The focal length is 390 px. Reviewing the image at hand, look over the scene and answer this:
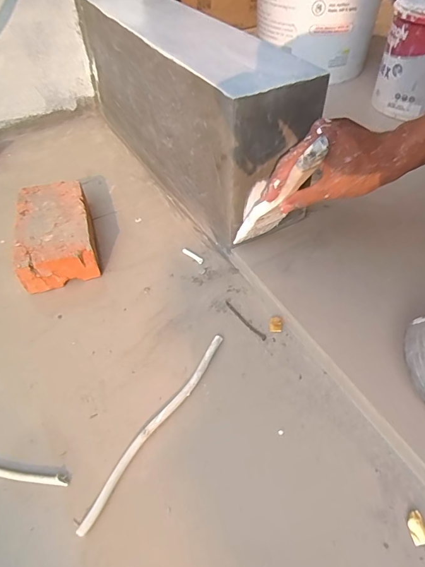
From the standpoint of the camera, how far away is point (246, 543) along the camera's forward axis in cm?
33.6

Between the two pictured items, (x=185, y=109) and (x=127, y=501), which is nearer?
(x=127, y=501)

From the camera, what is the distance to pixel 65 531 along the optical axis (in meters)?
0.344

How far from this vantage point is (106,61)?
711mm

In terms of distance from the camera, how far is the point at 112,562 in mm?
327

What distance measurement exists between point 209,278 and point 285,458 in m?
0.252

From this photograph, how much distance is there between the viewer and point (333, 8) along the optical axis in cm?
79.9

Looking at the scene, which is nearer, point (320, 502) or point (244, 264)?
point (320, 502)

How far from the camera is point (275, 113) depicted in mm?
431

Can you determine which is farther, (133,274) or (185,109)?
(133,274)

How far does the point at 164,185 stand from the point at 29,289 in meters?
0.289

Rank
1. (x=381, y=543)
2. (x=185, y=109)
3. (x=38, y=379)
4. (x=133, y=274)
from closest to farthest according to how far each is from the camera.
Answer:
(x=381, y=543), (x=38, y=379), (x=185, y=109), (x=133, y=274)

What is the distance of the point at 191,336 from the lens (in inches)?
18.67

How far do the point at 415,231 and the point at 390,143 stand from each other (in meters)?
0.219

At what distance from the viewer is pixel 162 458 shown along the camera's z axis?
0.383m

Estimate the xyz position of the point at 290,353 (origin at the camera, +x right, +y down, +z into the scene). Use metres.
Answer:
(0.092, 0.083, 0.454)

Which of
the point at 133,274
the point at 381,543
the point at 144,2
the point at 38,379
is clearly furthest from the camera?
the point at 144,2

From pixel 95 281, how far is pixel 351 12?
774mm

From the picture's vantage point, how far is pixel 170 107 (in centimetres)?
53.7

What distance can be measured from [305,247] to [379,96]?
0.487 meters

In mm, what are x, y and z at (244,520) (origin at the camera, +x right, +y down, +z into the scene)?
(29, 213, 348)

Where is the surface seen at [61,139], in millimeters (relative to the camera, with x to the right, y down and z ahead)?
(-322, -309, 824)

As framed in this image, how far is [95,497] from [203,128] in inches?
16.43
